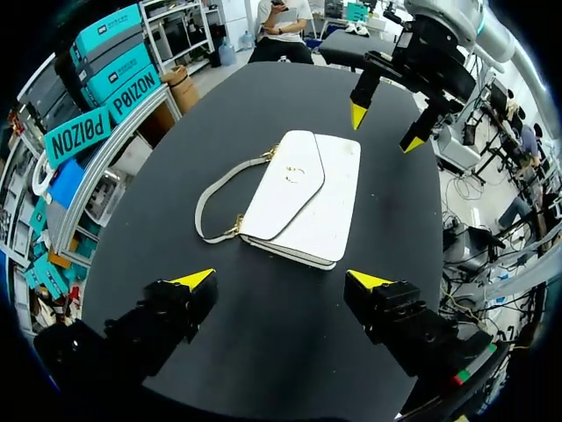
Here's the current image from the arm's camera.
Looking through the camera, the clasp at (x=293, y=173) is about 10in away.
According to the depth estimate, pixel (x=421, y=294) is 8in from the camera.
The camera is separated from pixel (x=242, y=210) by 12in.
